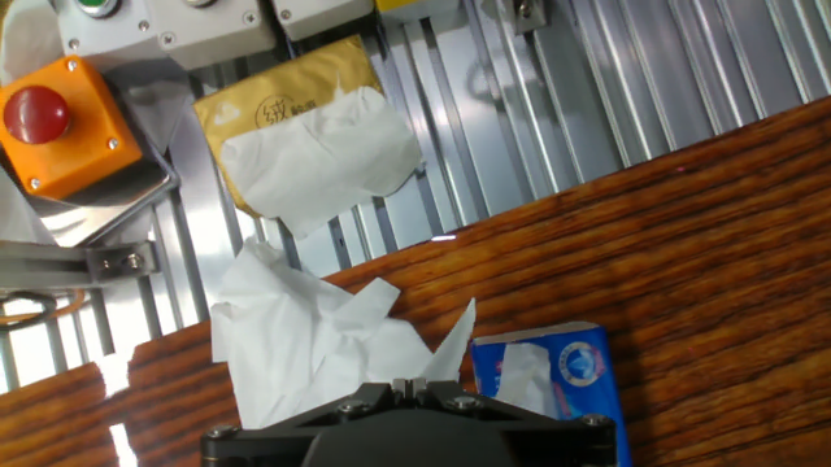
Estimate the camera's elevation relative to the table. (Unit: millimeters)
472 mm

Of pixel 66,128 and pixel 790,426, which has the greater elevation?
pixel 66,128

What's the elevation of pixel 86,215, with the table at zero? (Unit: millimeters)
18 mm

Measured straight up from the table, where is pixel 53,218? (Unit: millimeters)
20 mm

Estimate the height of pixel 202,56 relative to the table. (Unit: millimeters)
62 mm

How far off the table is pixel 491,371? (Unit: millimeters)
47 mm

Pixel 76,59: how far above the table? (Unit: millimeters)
84 mm

